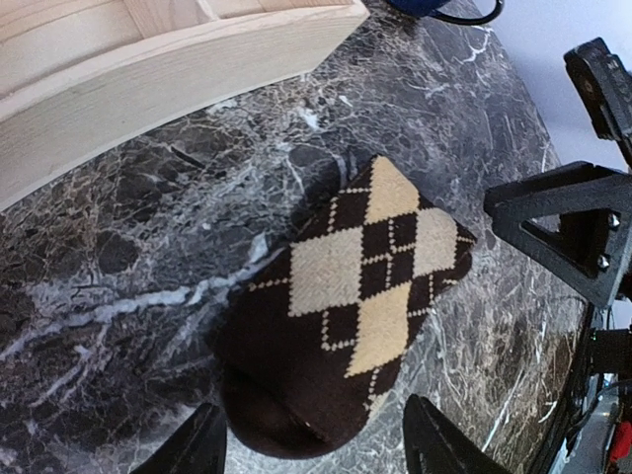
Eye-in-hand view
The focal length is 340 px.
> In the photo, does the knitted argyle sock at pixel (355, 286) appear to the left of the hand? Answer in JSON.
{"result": false}
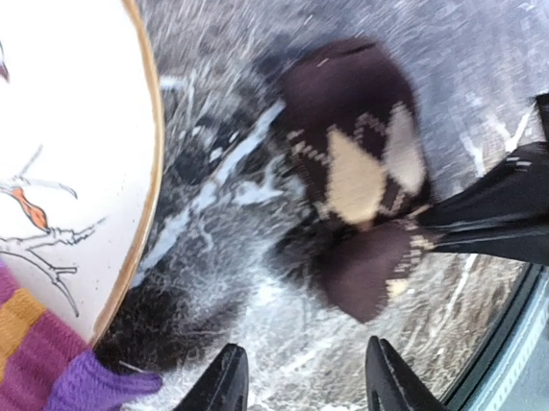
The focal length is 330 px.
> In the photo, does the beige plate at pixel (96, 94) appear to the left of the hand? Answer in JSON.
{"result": true}
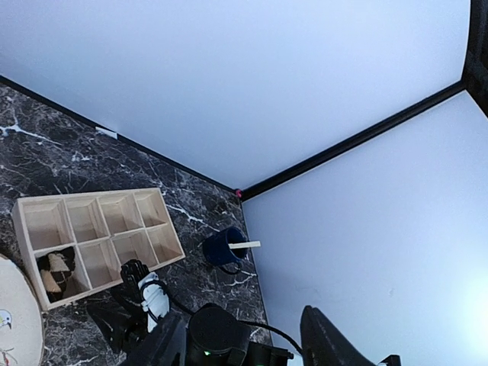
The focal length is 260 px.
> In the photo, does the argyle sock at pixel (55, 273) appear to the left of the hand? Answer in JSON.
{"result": true}
